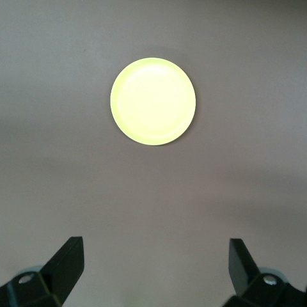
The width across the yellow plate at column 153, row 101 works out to 18.8 cm.
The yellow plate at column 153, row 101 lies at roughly 54.6 cm from the camera.
